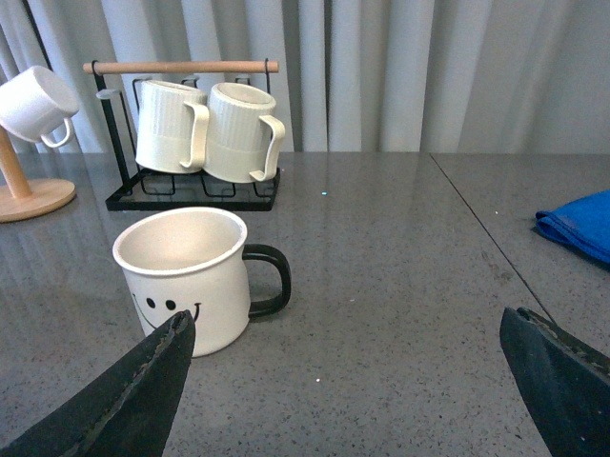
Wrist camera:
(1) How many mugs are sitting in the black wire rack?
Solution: There are two mugs in the rack.
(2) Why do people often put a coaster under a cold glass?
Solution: It keeps moisture from the glass from marking the table.
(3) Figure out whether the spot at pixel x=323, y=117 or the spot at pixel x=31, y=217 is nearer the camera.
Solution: spot at pixel x=31, y=217
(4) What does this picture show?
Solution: A white mug with a simple smiling face stands on a dark speckled surface between two gripper fingers, with more pale mugs and a blue cloth farther back.
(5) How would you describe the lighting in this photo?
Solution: Bright, soft and even
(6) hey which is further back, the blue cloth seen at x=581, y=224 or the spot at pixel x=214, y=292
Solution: blue cloth seen at x=581, y=224
